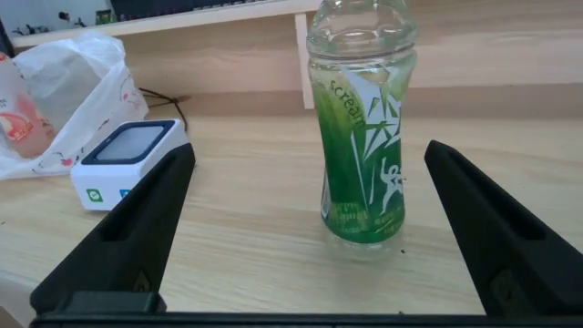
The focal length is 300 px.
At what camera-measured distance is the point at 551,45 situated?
41.3 centimetres

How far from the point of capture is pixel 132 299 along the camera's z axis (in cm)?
6.1

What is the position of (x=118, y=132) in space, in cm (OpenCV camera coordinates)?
(-22.5, -4.1, 38.8)

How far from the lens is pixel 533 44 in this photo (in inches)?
16.52

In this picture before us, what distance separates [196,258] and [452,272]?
0.721 ft

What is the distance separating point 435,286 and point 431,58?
388 millimetres

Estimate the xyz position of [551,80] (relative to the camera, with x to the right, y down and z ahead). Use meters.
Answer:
(0.386, -0.123, 0.436)

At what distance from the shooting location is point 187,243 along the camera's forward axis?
298mm

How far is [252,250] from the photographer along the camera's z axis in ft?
0.913

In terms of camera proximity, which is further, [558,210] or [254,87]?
[254,87]

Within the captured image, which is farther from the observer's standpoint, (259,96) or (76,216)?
(259,96)

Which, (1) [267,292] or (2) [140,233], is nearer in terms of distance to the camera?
(2) [140,233]

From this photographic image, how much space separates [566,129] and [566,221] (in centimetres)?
16.6

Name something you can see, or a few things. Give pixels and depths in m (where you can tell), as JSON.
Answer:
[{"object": "white scanner box", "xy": [127, 164], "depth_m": 0.321}, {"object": "white plastic shopping bag", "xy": [78, 67], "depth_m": 0.589}, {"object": "green label", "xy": [362, 137]}]

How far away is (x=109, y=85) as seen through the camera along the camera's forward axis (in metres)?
0.461

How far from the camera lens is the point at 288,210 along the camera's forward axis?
0.316 meters

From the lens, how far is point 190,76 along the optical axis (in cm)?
70.9

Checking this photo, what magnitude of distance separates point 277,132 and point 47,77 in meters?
0.507
